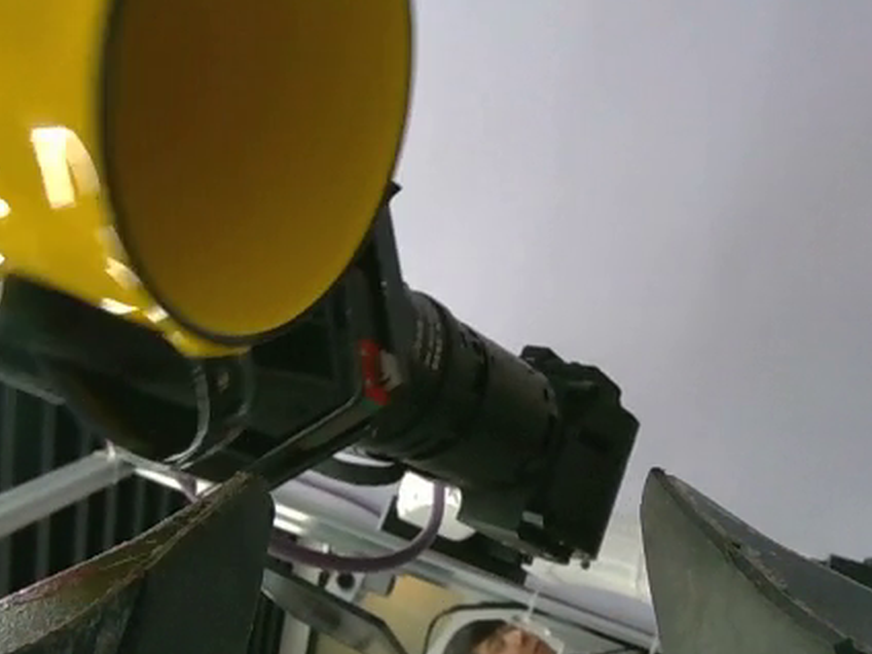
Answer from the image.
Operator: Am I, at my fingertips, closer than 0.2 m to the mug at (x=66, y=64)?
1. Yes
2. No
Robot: 1. Yes
